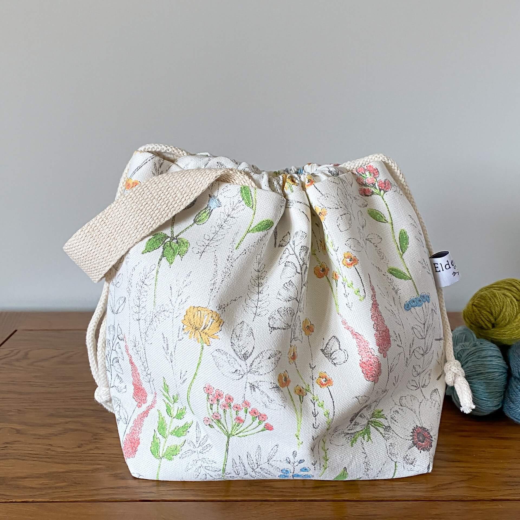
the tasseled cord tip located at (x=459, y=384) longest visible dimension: 4 cm
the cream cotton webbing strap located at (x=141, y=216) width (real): 3 cm
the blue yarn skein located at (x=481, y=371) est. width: 8 cm
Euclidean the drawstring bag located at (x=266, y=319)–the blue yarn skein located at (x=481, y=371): 17 cm
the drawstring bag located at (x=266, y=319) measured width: 21 cm
